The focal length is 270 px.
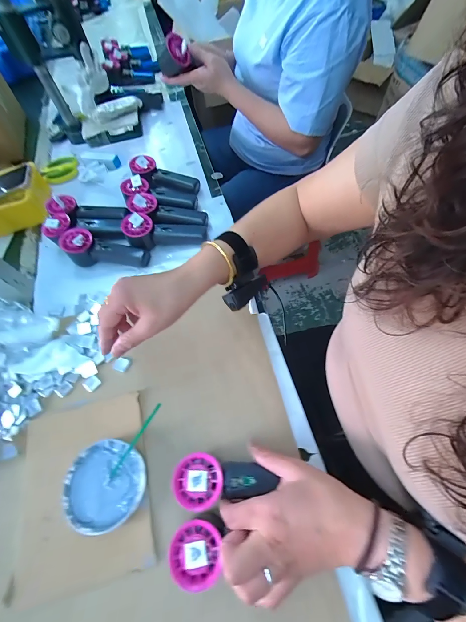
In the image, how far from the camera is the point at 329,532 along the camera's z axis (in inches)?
9.78

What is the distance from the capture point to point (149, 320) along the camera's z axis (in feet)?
1.003

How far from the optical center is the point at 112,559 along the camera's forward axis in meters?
0.319

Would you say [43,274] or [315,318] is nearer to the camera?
[43,274]

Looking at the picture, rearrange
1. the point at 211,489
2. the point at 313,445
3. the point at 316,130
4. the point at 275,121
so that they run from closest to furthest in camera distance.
1. the point at 211,489
2. the point at 313,445
3. the point at 316,130
4. the point at 275,121

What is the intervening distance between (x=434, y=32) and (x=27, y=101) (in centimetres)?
161.4

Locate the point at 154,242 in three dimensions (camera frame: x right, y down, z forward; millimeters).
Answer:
(-158, -138, 535)

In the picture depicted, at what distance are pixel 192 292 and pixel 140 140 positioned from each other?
2.102ft

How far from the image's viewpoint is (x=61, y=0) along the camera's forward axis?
54.5cm

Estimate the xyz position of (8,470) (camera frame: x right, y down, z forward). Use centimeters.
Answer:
(-31.1, 22.1, 37.0)

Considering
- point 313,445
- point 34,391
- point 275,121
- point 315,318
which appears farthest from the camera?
point 315,318

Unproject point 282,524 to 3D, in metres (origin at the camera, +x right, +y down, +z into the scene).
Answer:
(0.048, 0.205, 0.256)

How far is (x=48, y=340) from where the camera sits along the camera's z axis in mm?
442

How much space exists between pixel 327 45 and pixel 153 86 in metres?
0.597

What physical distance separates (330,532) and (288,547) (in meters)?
0.042

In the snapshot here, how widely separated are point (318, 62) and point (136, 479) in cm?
77.0

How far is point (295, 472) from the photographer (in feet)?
0.948

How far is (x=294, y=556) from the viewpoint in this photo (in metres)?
0.249

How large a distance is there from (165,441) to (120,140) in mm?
775

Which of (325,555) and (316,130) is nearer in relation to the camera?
(325,555)

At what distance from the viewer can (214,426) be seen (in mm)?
384

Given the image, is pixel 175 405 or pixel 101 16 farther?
pixel 101 16

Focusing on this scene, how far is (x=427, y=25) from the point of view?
1.086 metres
